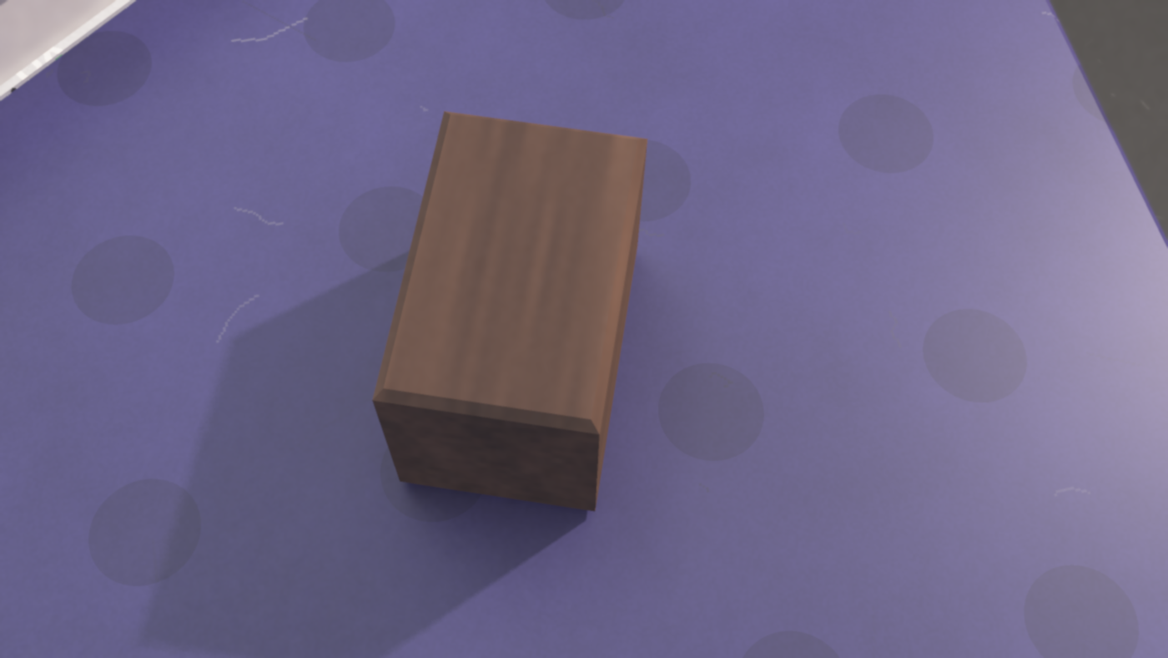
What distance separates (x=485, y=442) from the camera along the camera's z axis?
19.7 centimetres

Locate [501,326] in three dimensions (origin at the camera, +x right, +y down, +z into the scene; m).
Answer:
(-0.012, 0.000, 0.193)

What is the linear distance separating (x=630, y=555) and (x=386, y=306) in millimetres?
63

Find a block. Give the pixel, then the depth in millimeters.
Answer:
[513, 311], 194 millimeters

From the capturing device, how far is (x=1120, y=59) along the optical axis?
1.024 meters

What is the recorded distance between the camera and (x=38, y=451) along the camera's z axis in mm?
223

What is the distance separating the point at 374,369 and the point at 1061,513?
120 mm

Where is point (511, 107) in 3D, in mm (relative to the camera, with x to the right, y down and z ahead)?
(-14, -43, 256)

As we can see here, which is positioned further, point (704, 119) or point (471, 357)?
point (704, 119)

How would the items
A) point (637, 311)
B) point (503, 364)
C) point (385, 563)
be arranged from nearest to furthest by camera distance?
point (503, 364) < point (385, 563) < point (637, 311)

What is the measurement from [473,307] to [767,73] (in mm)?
97

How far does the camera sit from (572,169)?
0.205m

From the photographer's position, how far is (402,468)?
214 millimetres

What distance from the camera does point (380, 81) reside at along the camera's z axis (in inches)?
10.17

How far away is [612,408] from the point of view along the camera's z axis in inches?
8.97

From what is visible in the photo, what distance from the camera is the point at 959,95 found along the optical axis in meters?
0.258

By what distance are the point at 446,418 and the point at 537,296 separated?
0.89 inches
